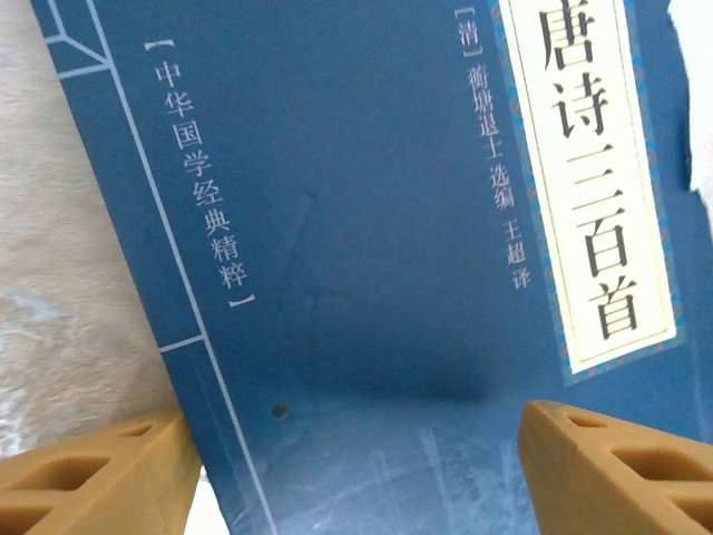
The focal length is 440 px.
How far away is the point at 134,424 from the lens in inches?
3.16

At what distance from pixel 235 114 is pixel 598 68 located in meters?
0.079

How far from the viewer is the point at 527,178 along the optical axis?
0.304 feet

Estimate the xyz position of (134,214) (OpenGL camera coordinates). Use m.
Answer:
(-0.037, 0.008, -0.073)

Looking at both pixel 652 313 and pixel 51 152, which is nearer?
pixel 51 152

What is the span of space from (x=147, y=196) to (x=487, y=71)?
6.9 centimetres

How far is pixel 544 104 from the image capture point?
0.092m

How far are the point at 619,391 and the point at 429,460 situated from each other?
51 millimetres

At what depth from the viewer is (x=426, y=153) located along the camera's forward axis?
86 mm

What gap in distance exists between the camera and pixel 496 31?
0.087m

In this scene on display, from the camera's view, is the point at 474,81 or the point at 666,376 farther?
the point at 666,376

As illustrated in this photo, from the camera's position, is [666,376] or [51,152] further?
[666,376]

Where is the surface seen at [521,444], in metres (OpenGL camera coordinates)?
(0.036, -0.038, -0.092)

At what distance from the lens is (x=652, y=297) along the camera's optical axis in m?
0.104

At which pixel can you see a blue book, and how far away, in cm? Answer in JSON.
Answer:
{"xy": [335, 222], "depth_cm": 8.2}

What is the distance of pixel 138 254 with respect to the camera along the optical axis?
0.074 meters

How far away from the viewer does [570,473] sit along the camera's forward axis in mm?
72
